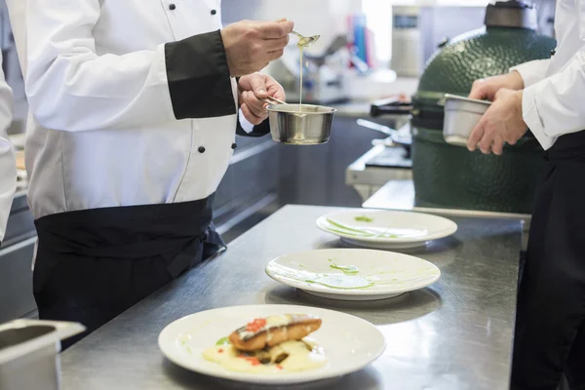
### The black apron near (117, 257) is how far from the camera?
2.11 m

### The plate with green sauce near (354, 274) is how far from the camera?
1.94 m

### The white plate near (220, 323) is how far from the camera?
1.67 m

